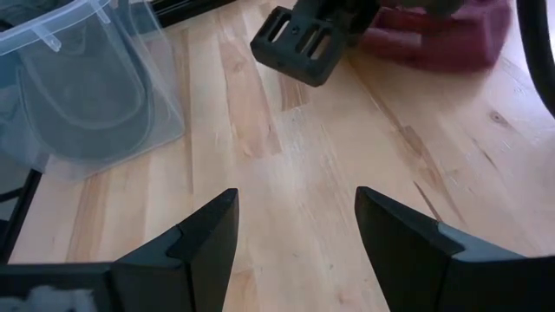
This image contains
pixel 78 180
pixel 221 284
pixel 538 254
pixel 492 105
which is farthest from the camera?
pixel 78 180

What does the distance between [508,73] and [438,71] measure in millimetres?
54

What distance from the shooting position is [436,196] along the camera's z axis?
19.7 centimetres

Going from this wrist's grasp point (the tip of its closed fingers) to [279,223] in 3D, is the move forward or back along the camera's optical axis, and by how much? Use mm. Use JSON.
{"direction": "forward", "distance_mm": 106}

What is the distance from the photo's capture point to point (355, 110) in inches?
10.29

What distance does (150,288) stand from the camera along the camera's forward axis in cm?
4.2

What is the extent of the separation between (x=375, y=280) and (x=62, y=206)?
300 mm

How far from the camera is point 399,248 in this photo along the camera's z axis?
0.077 meters

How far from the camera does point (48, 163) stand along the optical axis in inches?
11.24

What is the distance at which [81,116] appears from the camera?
0.253 m

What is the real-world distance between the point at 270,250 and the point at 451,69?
0.755 ft

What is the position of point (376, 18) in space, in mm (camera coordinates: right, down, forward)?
(102, -137, 281)

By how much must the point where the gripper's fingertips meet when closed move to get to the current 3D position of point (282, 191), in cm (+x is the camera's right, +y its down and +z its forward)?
(-0.5, 1.1, 12.2)

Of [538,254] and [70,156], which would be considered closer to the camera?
[538,254]

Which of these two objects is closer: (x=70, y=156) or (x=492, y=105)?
(x=492, y=105)

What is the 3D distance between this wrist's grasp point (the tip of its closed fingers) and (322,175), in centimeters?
12.5

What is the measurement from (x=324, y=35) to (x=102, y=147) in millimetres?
247

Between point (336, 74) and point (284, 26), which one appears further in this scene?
point (336, 74)

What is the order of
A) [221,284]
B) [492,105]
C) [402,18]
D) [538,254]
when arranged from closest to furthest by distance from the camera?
[221,284]
[538,254]
[492,105]
[402,18]

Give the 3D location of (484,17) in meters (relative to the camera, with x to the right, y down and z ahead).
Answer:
(0.165, -0.108, 0.220)

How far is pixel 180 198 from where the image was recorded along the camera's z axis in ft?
0.831

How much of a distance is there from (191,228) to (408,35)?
0.885ft

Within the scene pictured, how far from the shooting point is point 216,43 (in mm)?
395

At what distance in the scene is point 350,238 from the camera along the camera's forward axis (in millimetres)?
196

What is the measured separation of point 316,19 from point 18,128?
265mm

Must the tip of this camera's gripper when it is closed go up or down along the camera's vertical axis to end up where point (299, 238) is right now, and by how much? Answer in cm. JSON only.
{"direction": "down", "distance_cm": 4.3}

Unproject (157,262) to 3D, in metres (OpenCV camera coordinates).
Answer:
(-0.023, 0.021, 0.055)
